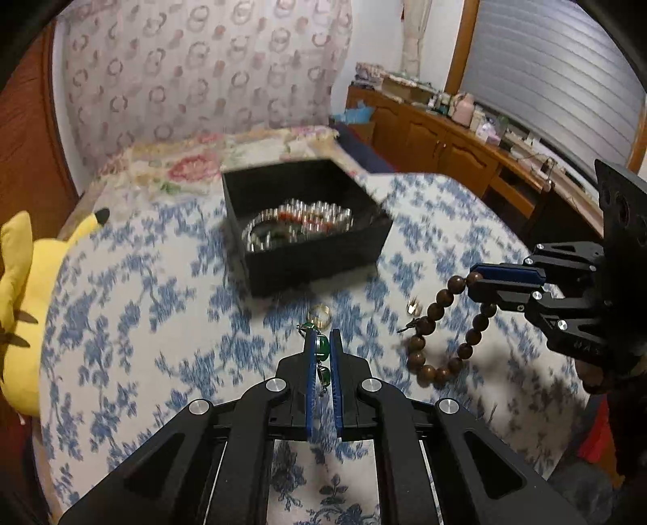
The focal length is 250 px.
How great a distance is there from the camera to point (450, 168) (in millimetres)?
1243

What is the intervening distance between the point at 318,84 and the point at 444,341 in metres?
2.180

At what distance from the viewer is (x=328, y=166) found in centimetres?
27.2

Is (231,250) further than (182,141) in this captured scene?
No

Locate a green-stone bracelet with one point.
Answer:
(322,347)

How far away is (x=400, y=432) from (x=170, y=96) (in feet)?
6.895

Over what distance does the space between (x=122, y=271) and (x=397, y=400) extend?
27.0cm

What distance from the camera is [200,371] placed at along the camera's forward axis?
157mm

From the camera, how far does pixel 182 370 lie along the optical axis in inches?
6.07

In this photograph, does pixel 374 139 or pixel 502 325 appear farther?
pixel 374 139

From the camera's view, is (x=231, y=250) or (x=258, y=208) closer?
(x=231, y=250)

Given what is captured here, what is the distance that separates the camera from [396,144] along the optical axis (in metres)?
1.552

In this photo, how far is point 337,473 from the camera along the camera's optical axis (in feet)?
0.409

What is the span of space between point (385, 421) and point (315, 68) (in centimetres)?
223.6

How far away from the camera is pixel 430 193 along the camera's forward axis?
1.206ft

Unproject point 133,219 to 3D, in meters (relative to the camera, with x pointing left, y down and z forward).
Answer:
(0.247, -0.073, 0.248)

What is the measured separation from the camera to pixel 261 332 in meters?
0.185

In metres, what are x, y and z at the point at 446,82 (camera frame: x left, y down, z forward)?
(-0.954, -1.490, 1.316)
